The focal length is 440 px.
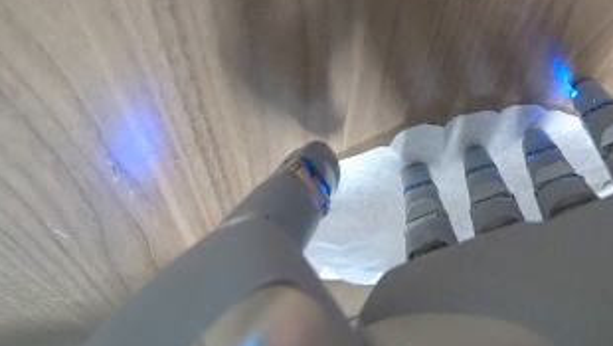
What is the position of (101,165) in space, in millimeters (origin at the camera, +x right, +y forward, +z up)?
(-68, 179, 4)

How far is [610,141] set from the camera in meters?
0.098

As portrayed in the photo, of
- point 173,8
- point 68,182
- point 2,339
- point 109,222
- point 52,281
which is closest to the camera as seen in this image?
point 173,8

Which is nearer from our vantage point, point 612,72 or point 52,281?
point 612,72

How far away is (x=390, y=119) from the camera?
0.170 metres

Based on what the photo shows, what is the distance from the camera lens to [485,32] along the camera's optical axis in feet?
0.435

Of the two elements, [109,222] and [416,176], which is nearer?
[416,176]

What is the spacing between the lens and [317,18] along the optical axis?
4.93 inches

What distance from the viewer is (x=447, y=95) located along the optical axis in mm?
159

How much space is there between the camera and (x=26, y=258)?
0.238m

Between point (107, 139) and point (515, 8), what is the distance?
14.0 centimetres

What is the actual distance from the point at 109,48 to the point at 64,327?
24.8 cm

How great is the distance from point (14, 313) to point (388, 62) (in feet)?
0.844

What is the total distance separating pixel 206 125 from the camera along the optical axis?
16.4cm

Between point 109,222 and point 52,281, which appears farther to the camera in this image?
point 52,281

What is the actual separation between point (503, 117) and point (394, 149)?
4.5cm

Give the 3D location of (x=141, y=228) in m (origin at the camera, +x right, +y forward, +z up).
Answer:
(-0.069, 0.224, -0.021)

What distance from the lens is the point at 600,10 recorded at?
12.7 cm

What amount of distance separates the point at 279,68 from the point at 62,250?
146mm

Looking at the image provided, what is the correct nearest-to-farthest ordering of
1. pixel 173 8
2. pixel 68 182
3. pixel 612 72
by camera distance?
1. pixel 173 8
2. pixel 612 72
3. pixel 68 182

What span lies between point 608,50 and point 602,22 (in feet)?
0.059

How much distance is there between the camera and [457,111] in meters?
0.165

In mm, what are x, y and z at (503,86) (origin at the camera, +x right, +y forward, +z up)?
(76, 156, 31)
